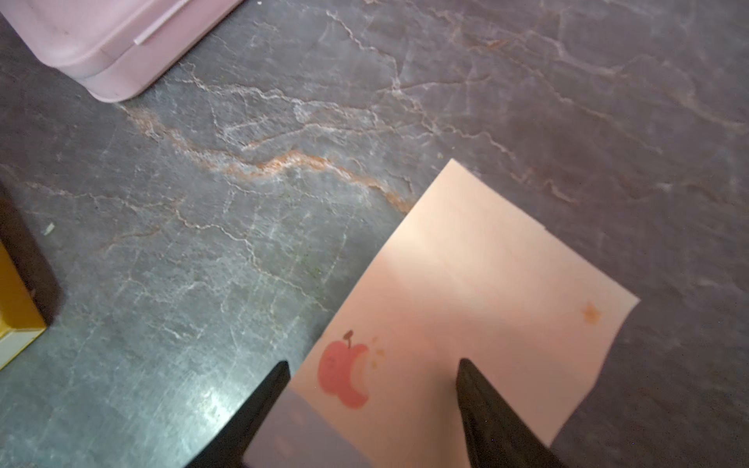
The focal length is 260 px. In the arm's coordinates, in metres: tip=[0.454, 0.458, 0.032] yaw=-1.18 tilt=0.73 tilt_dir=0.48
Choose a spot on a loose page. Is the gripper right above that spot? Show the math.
Loose page: pixel (467, 292)
Where the gripper would land: (373, 372)
Gap right in the image ≈ 0.038 m
Gap up in the image ≈ 0.029 m
Image right, in the arm's axes = (cos(yaw), sin(yaw)) = (cos(-1.18), sin(-1.18)) = (0.381, -0.925)
Image up, in the arm's axes = (-sin(yaw), cos(yaw)) = (0.925, 0.381)
Move = gap right * image right + gap up * image up = 0.038 * (0.381, -0.925) + 0.029 * (0.925, 0.381) = (0.041, -0.024) m
Target = tip + move = (0.454, 0.458) + (0.041, -0.024) = (0.495, 0.434) m
Distance to move = sqrt(0.041^2 + (-0.024)^2) = 0.048 m
Lined up (within 0.02 m)? 0.048 >= 0.02, so no
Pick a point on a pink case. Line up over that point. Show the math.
Pink case: pixel (102, 35)
Where the gripper would land: (373, 372)
Gap right in the image ≈ -0.114 m
Gap up in the image ≈ 0.125 m
Image right, in the arm's axes = (cos(yaw), sin(yaw)) = (cos(-1.18), sin(-1.18)) = (0.381, -0.925)
Image up, in the arm's axes = (-sin(yaw), cos(yaw)) = (0.925, 0.381)
Move = gap right * image right + gap up * image up = -0.114 * (0.381, -0.925) + 0.125 * (0.925, 0.381) = (0.072, 0.153) m
Target = tip + move = (0.454, 0.458) + (0.072, 0.153) = (0.526, 0.611) m
Distance to move = sqrt(0.072^2 + 0.153^2) = 0.169 m
Lined up before the move (within 0.02 m)? 0.169 >= 0.02, so no
